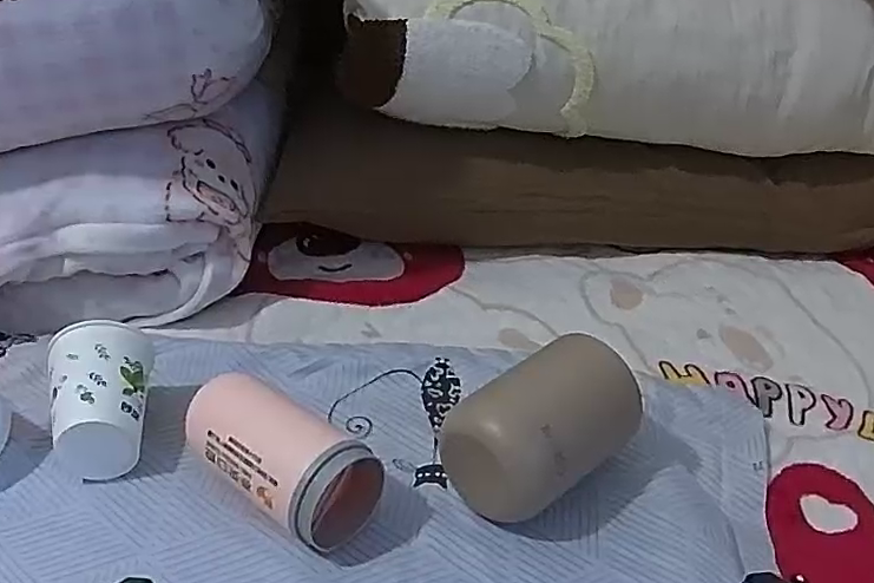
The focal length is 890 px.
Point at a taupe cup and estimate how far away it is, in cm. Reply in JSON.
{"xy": [539, 427], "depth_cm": 46.6}
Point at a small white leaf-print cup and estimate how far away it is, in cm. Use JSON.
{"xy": [102, 398], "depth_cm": 48.8}
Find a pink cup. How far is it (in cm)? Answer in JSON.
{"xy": [282, 446], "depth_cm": 45.8}
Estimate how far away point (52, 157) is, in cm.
57.7
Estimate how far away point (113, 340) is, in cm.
51.9
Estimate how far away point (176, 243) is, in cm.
60.2
